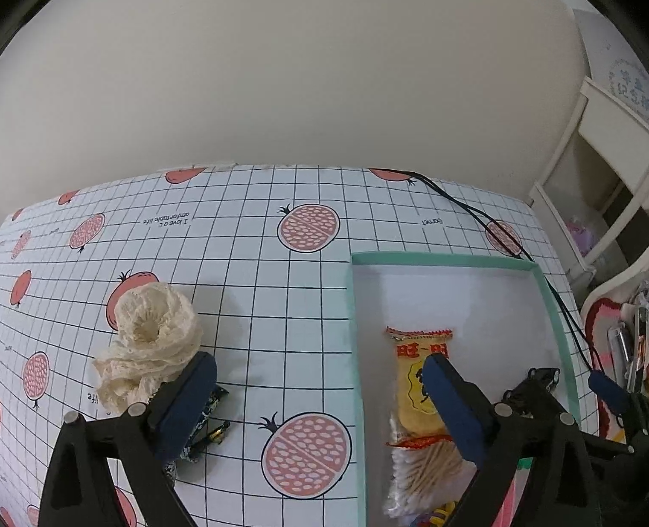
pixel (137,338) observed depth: 15.6 centimeters
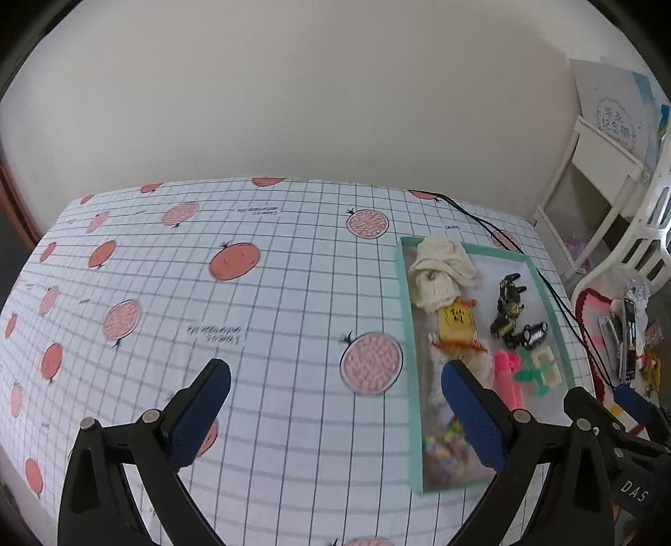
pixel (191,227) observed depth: 34.3 centimeters
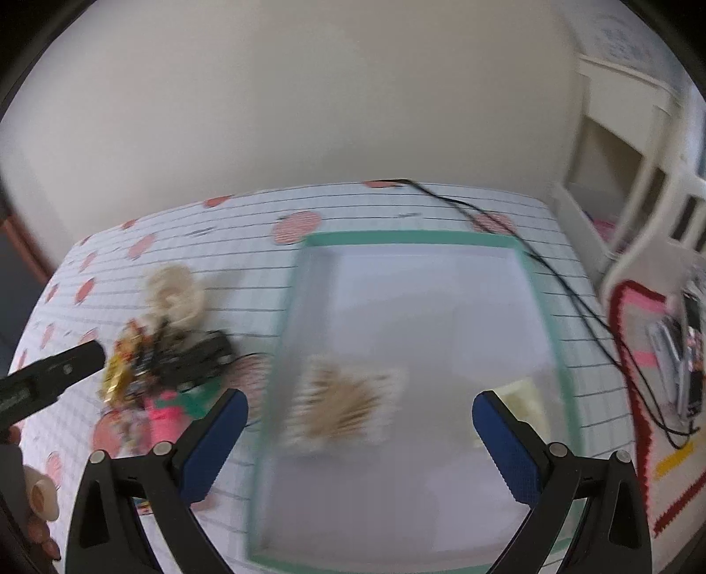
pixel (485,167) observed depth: 40.5 centimeters
